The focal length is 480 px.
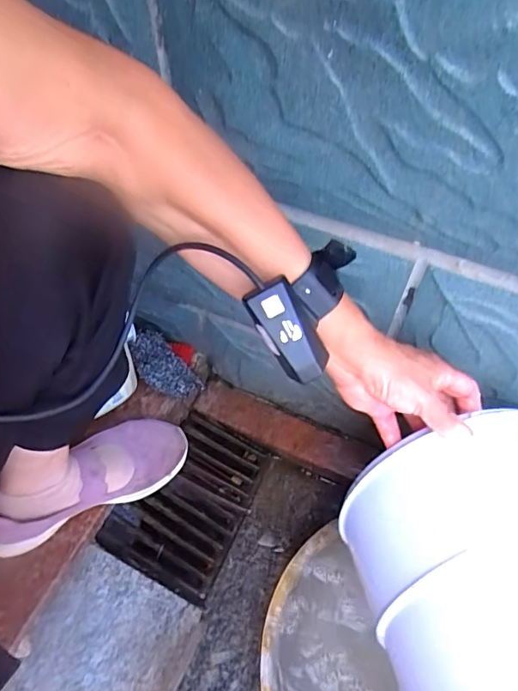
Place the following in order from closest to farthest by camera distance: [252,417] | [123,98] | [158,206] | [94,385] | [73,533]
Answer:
[123,98], [158,206], [94,385], [73,533], [252,417]

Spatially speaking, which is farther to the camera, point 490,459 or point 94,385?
point 490,459

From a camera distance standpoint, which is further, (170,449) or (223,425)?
(223,425)

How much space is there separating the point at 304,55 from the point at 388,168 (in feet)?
0.324

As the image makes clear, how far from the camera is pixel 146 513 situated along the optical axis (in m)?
0.669

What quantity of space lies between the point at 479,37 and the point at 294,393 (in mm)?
489

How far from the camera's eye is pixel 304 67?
0.323 meters

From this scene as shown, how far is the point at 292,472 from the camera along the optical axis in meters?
0.731

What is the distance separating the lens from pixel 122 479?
561mm

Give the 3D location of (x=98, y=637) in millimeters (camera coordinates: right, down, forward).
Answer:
(-187, 339, 559)

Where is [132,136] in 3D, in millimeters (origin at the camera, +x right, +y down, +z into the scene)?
(-73, -120, 272)

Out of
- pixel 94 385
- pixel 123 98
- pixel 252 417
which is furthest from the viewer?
pixel 252 417

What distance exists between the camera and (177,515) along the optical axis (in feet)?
2.237

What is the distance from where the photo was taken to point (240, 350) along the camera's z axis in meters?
0.659

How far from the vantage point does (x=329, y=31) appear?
0.300 m

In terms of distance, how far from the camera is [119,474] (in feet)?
1.837

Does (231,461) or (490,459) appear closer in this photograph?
(490,459)

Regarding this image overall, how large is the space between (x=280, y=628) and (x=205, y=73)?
54.3 centimetres

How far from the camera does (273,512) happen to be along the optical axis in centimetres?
70.5

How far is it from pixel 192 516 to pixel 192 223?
0.495m

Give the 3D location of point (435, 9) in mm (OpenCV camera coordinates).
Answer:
(103, -196, 277)

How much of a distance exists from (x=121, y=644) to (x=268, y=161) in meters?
0.560

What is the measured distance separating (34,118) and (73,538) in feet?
1.638
